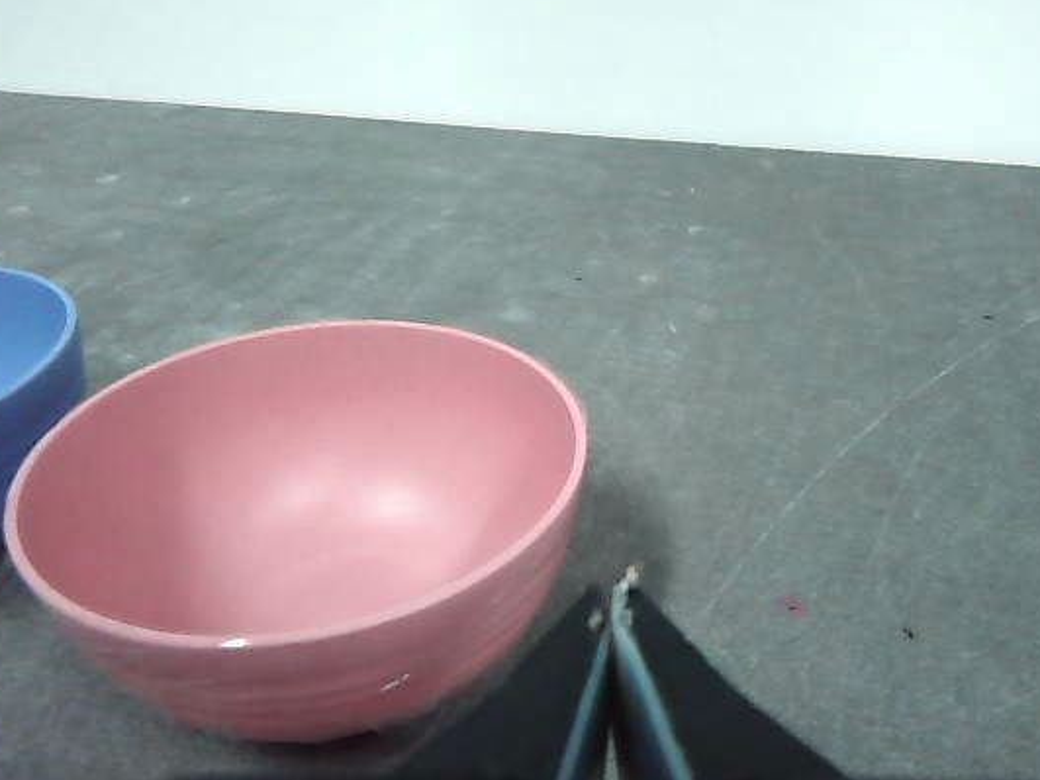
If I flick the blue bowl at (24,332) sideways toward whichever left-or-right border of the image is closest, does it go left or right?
Left.
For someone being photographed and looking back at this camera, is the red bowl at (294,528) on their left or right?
Right.
